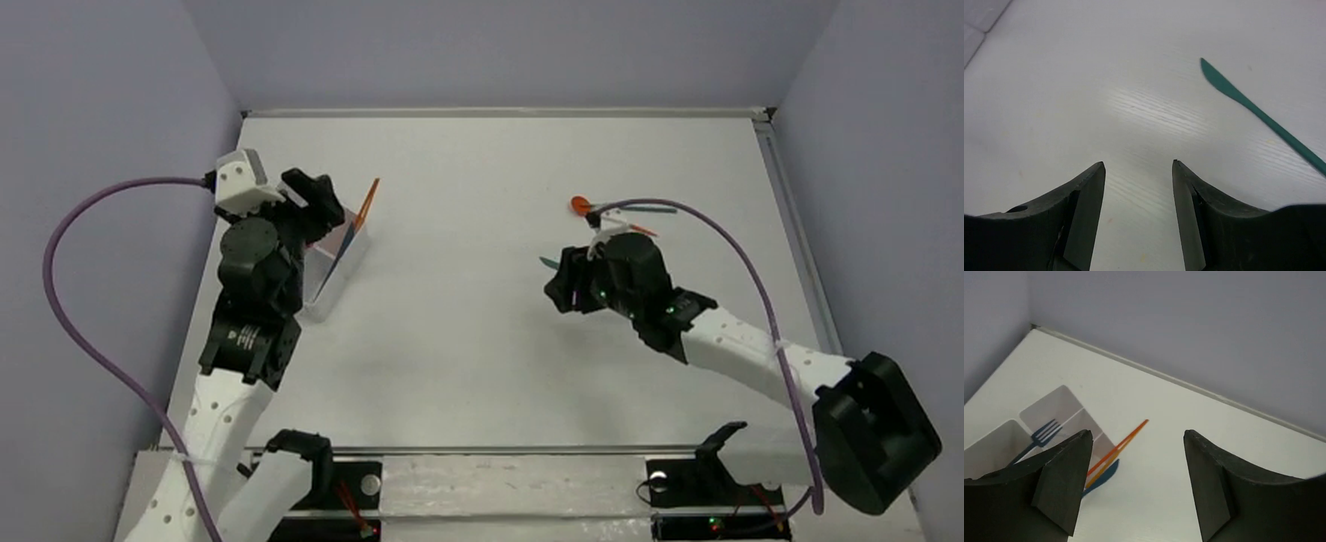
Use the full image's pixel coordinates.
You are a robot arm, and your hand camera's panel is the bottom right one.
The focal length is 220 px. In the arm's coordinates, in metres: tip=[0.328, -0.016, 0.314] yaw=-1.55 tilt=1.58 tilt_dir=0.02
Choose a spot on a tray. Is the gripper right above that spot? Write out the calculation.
Tray: at (1060, 398)
Spot straight below the gripper: (1081, 526)
Gap right in the image ≈ -0.080 m
Gap up in the image ≈ 0.172 m
Image right, in the arm's axes = (cos(yaw), sin(yaw)) = (cos(-1.55), sin(-1.55)) = (0.021, -1.000)
Image up, in the arm's axes = (-sin(yaw), cos(yaw)) = (1.000, 0.021)
Move = gap right · image right + gap up · image up = -0.080 · (0.021, -1.000) + 0.172 · (1.000, 0.021) = (0.170, 0.084) m
Goal = tip + move = (0.328, -0.016) + (0.170, 0.084) = (0.498, 0.068) m
Length of the move = √(0.170² + 0.084²) = 0.190 m
Lined up (within 0.02 m)? 0.190 ≥ 0.02, so no
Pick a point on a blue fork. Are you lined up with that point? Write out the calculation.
Blue fork: at (1043, 435)
Spot straight below the gripper: (1081, 526)
Gap right in the image ≈ -0.083 m
Gap up in the image ≈ 0.081 m
Image right, in the arm's axes = (cos(yaw), sin(yaw)) = (cos(-1.55), sin(-1.55)) = (0.021, -1.000)
Image up, in the arm's axes = (-sin(yaw), cos(yaw)) = (1.000, 0.021)
Move = gap right · image right + gap up · image up = -0.083 · (0.021, -1.000) + 0.081 · (1.000, 0.021) = (0.079, 0.085) m
Goal = tip + move = (0.328, -0.016) + (0.079, 0.085) = (0.407, 0.069) m
Length of the move = √(0.079² + 0.085²) = 0.116 m
Lined up (within 0.02 m)? 0.116 ≥ 0.02, so no
